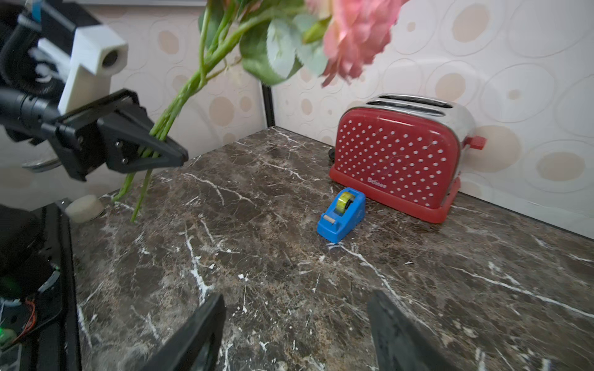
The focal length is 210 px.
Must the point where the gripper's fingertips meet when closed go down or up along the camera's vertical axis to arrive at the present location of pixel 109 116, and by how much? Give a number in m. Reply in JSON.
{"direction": "up", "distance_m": 0.116}

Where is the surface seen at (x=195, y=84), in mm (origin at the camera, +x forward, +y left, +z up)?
(181, 88, 82)

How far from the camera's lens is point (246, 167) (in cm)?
66.0

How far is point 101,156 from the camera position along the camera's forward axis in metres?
0.229

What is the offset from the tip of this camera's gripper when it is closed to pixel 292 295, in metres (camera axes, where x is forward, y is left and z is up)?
(0.241, 0.007, -0.117)

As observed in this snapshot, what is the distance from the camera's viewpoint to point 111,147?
0.734ft

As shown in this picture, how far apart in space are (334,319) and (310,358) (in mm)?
57

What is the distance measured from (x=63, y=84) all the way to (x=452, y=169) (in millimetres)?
539

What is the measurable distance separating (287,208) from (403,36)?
1.564ft

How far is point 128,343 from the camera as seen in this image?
29.6cm

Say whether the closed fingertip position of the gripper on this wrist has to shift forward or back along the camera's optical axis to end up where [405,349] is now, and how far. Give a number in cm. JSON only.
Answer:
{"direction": "back", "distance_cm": 3.1}

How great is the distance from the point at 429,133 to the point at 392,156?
7.6 cm

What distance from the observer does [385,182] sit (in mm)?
452

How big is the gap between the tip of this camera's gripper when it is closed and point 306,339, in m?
0.244

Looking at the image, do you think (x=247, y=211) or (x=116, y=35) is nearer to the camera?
(x=116, y=35)

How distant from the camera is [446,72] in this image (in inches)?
18.49

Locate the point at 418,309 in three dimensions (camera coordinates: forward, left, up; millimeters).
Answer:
(308, -182, -173)

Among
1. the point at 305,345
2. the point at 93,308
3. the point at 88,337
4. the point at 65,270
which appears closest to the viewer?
the point at 305,345

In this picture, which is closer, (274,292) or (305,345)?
(305,345)

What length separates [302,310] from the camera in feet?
1.040

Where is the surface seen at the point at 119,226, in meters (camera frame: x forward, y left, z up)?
(0.486, 0.416, -0.092)

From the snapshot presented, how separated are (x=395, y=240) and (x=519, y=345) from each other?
192mm

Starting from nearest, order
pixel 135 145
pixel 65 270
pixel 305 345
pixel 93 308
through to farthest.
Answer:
pixel 135 145 → pixel 305 345 → pixel 93 308 → pixel 65 270

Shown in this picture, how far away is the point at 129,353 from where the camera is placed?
0.287m

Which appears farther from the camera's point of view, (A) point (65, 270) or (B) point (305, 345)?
(A) point (65, 270)

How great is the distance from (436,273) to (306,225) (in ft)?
0.802

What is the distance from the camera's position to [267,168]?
648 millimetres
